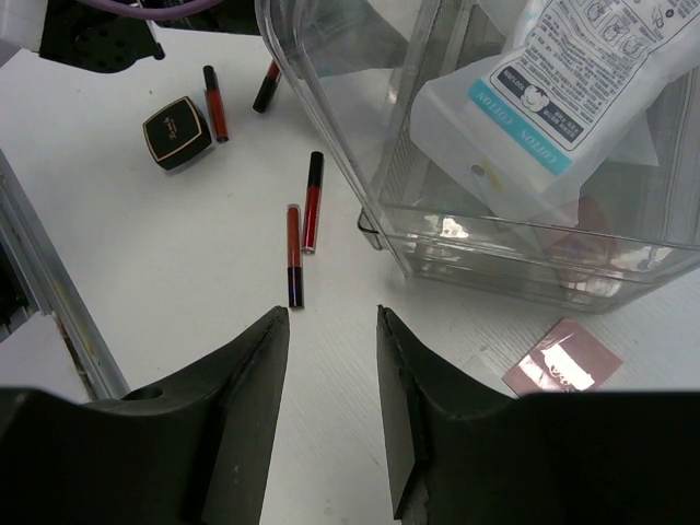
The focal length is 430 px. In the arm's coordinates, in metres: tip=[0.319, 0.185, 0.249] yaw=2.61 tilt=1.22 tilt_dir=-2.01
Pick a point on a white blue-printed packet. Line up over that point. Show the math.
White blue-printed packet: at (569, 77)
Where the gripper would land: (409, 372)
Gap right in the picture ≈ 0.102 m
Gap up in the picture ≈ 0.123 m
Picture right, in the arm's axes = (cos(yaw), sin(yaw)) = (cos(2.61), sin(2.61)) = (-0.862, 0.507)
Picture up, in the arm's axes = (-sin(yaw), cos(yaw)) = (-0.507, -0.862)
Move = gap right × picture right + gap up × picture up = 0.102 × (-0.862, 0.507) + 0.123 × (-0.507, -0.862) = (-0.150, -0.054) m
New position = tip + move = (0.319, 0.185) + (-0.150, -0.054) = (0.169, 0.131) m
Length of the move = √((-0.150)² + (-0.054)²) = 0.159 m
Lined up before the move (within 0.02 m)? 0.159 ≥ 0.02, so no
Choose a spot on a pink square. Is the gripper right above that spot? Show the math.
Pink square: at (563, 359)
Where the gripper would land: (409, 372)
Gap right in the picture ≈ 0.123 m
Gap up in the picture ≈ 0.008 m
Picture right, in the arm's axes = (cos(yaw), sin(yaw)) = (cos(2.61), sin(2.61)) = (-0.862, 0.507)
Picture up, in the arm's axes = (-sin(yaw), cos(yaw)) = (-0.507, -0.862)
Move = gap right × picture right + gap up × picture up = 0.123 × (-0.862, 0.507) + 0.008 × (-0.507, -0.862) = (-0.110, 0.055) m
New position = tip + move = (0.319, 0.185) + (-0.110, 0.055) = (0.209, 0.240) m
Length of the move = √((-0.110)² + 0.055²) = 0.123 m
Lined up (within 0.02 m)? 0.123 ≥ 0.02, so no
